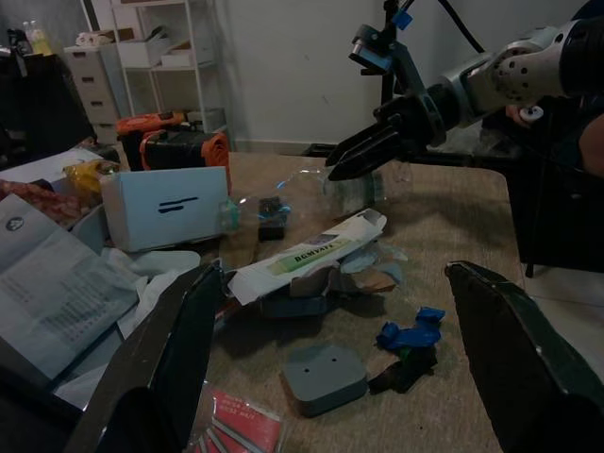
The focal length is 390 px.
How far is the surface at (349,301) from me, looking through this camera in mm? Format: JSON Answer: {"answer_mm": 309}
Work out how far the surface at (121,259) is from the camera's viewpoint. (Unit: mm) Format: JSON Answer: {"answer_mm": 326}
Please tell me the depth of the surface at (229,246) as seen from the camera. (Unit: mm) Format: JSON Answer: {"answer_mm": 364}
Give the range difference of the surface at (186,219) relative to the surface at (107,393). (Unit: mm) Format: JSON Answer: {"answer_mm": 291}
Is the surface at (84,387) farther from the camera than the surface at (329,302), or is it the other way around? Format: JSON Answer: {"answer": "surface at (329,302)"}
